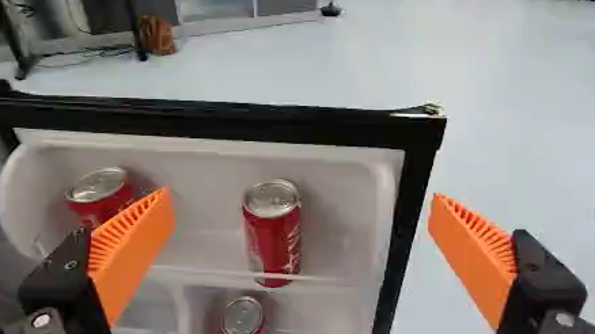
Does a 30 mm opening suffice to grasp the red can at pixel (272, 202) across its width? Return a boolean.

False

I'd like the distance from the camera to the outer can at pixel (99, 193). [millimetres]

316

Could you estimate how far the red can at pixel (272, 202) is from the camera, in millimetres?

318

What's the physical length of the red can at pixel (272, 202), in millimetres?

95

